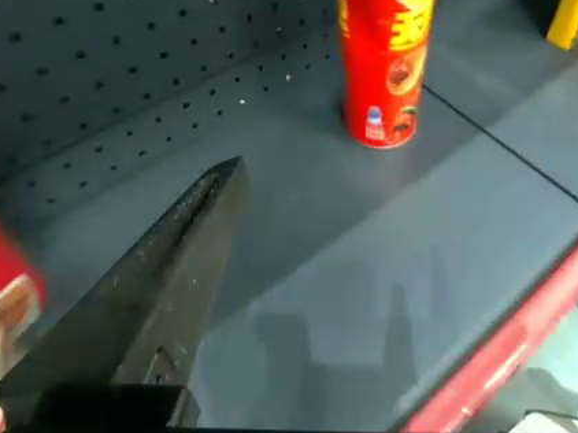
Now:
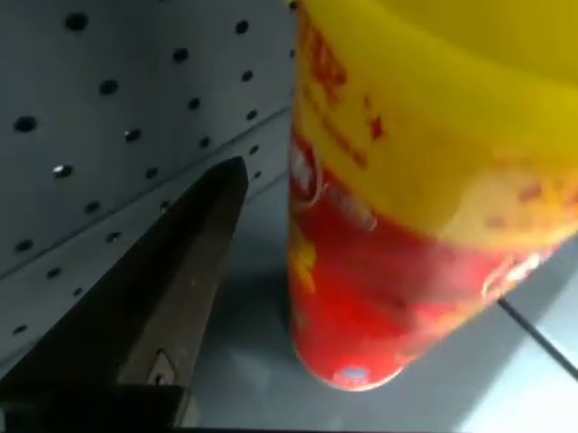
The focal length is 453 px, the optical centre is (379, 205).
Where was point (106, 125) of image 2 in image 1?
[268, 3]
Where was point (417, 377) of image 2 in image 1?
[411, 147]
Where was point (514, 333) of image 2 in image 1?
[469, 133]
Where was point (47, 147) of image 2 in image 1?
[250, 8]
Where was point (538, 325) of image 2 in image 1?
[485, 130]
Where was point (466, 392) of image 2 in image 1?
[438, 154]
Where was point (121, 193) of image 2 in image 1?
[269, 43]
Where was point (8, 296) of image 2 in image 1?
[225, 88]
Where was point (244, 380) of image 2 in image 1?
[323, 142]
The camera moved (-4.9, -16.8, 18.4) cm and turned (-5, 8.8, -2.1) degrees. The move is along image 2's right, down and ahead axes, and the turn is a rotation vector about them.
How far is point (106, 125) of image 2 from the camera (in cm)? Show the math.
Same point in image 1: (268, 3)
Lens distortion: small
With the camera's turn undone = (268, 3) rotated by (5, -8.8, 2.1) degrees = (193, -64)
Disparity in y = -64 - 125 = -189 px
Pixels from centre = -64 - 205 = -269 px
Depth = (focal length * move down - pixels from centre * move ahead) / disparity = (453 * (-16.8) - (-269) * 18.4) / (-189) = (-7610.4 - (-4949.6)) / (-189) = -2660.8 / (-189) = 14.1 cm
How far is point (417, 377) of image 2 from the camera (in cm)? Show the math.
Same point in image 1: (411, 147)
Lens distortion: small
With the camera's turn undone = (411, 147) rotated by (5, -8.8, 2.1) degrees = (344, 106)
Disparity in y = 106 - 377 = -271 px
Pixels from centre = 106 - 205 = -99 px
Depth = (focal length * move down - pixels from centre * move ahead) / disparity = (453 * (-16.8) - (-99) * 18.4) / (-271) = (-7610.4 - (-1821.6)) / (-271) = -5788.8 / (-271) = 21.4 cm
